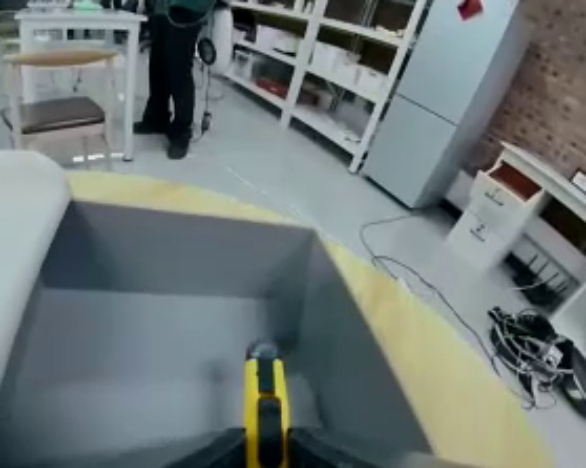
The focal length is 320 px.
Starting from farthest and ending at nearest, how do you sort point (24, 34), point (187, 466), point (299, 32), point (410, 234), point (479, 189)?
1. point (299, 32)
2. point (410, 234)
3. point (479, 189)
4. point (24, 34)
5. point (187, 466)

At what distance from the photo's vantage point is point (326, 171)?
96.79 inches

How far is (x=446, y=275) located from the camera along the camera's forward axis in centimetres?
180.1

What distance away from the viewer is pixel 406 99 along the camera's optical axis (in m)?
2.151

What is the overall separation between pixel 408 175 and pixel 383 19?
5.437 ft

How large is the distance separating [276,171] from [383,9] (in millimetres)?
2031

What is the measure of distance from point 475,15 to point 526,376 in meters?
2.041

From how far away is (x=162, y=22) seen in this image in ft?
5.268

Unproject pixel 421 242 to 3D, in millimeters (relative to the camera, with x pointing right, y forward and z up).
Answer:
(831, 2027, -43)

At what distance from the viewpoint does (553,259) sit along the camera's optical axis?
6.564ft

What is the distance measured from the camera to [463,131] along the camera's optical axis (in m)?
2.061

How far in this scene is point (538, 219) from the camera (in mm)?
2027

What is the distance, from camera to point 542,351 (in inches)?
51.38

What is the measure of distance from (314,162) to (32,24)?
1.994m

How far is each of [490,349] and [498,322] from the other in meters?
0.216

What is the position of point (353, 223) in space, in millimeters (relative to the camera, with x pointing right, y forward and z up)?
(365, 1916, 66)

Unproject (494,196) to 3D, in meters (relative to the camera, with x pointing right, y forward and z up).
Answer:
(1.144, 1.697, 0.236)

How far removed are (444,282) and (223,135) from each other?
1.883m

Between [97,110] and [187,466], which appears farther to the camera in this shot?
[97,110]

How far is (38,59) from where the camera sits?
76.3cm

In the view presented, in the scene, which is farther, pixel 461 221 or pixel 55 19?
pixel 461 221

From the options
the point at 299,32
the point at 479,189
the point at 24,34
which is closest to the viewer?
the point at 24,34

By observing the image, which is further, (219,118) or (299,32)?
(299,32)
